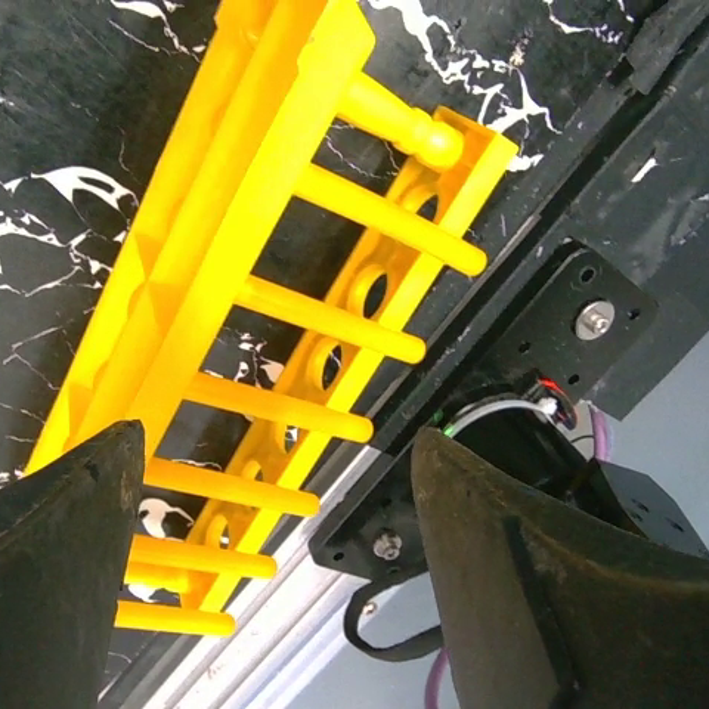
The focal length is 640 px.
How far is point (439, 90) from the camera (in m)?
0.217
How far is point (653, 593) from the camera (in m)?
0.052
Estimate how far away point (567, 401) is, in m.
0.313
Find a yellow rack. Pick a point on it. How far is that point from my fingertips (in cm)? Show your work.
Where the fingertips would meet: pixel (275, 437), depth ≈ 14.9 cm
Yellow rack: pixel (281, 80), depth ≈ 13.0 cm
Forward = object depth - fingertip depth = 13.0 - 14.9 = -1.9 cm
Right of the fingertips ≈ 0.2 cm
Down from the fingertips ≈ -7.5 cm
Total distance = √(forward² + right² + down²) = √((-1.9)² + 0.2² + (-7.5)²) = 7.7 cm
